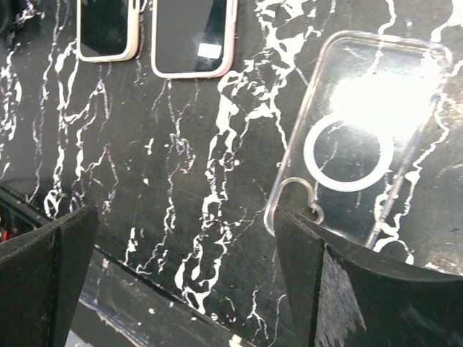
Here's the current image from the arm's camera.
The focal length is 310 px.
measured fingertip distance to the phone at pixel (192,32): 17.3 centimeters
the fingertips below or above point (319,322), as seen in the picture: above
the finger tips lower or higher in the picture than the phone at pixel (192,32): lower
